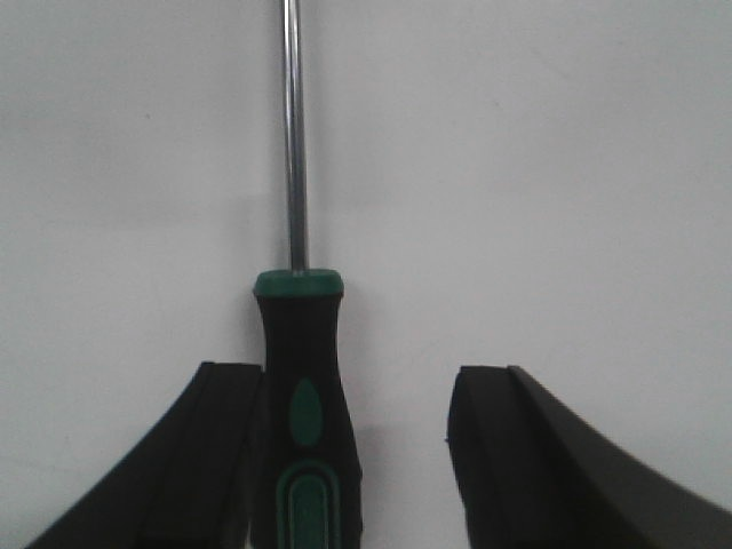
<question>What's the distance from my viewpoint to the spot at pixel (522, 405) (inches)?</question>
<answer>3.8 inches</answer>
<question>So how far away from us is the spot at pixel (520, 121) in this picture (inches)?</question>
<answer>7.1 inches</answer>
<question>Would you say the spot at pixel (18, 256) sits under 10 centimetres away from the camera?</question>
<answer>No</answer>
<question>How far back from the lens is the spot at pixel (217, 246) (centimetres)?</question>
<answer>17.1 centimetres</answer>
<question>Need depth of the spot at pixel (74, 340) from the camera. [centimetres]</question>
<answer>16.7 centimetres</answer>
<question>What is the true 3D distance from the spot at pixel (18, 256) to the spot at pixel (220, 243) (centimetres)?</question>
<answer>5.6 centimetres</answer>
